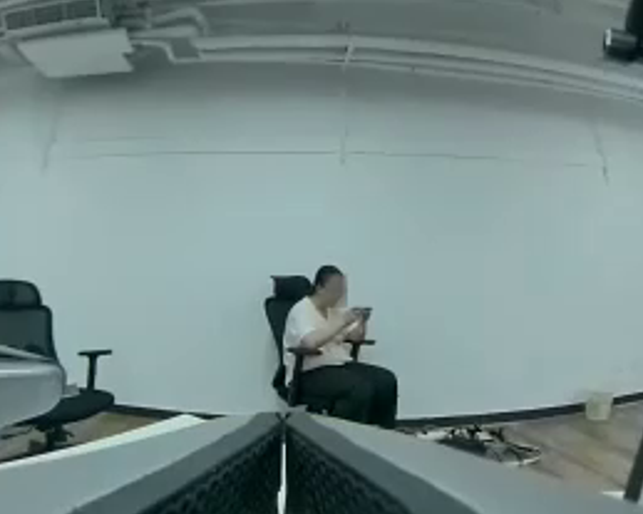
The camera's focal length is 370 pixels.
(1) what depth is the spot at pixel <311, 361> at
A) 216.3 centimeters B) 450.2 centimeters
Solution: A) 216.3 centimeters
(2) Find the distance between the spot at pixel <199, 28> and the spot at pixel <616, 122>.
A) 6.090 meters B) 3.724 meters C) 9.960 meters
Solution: B) 3.724 meters
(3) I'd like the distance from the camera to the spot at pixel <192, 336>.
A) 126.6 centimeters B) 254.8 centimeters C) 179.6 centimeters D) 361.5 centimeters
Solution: B) 254.8 centimeters
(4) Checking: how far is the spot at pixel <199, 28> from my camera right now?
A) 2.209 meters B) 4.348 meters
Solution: A) 2.209 meters
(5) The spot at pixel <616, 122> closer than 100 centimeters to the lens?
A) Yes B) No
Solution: B) No
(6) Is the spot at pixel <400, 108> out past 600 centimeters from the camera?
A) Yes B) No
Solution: B) No
